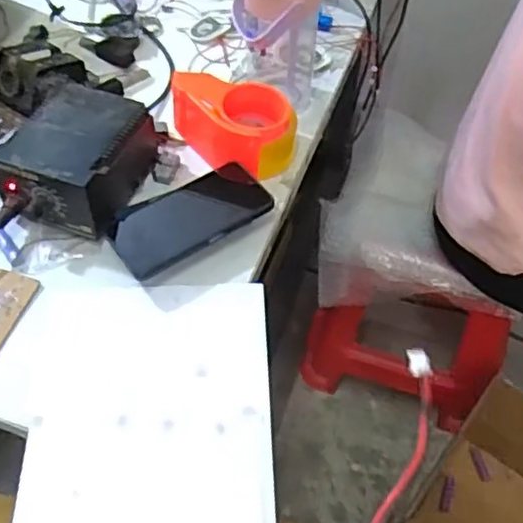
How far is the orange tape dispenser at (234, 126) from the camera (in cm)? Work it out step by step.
Edges: (173, 122), (297, 122)
True size: about 14.0 cm
Apparent size = 297 - 173 = 124 px
Focal length: about 650 px
Distance from the camera = focal length * true size / apparent size = 650 * 14.0 / 124 = 73.4 cm
